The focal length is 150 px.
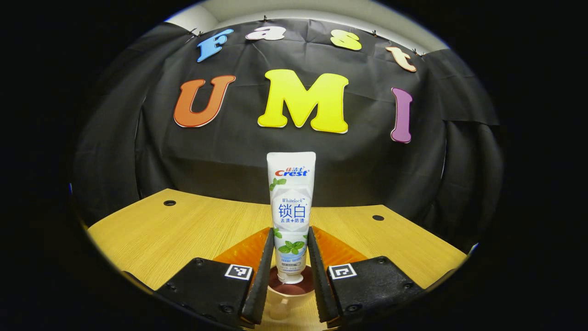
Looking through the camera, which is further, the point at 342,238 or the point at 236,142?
the point at 236,142

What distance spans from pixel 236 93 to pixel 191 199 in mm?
484

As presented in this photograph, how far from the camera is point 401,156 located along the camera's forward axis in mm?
533

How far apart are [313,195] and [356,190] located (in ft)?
0.609

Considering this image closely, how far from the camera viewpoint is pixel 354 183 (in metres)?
0.551

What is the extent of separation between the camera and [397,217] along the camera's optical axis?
1.379ft

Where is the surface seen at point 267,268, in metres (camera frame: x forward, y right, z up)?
(0.074, -0.017, -0.074)

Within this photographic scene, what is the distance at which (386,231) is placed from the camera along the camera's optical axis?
1.107ft

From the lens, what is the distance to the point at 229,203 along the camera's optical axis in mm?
472

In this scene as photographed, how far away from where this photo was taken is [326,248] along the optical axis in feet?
0.317

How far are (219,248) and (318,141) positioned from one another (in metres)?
0.468

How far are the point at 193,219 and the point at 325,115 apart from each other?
0.572 m

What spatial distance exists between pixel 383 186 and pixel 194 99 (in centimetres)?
93.8

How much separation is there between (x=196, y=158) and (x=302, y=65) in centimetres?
59.6

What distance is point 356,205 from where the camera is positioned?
582 mm

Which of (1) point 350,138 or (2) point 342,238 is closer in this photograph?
(2) point 342,238

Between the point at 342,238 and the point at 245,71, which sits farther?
the point at 245,71

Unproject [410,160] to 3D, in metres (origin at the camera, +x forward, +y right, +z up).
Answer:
(0.534, 0.564, 0.045)

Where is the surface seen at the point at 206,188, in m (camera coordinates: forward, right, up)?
(0.502, -0.341, -0.088)

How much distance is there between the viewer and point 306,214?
4.56 inches

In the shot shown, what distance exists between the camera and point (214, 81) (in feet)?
1.493
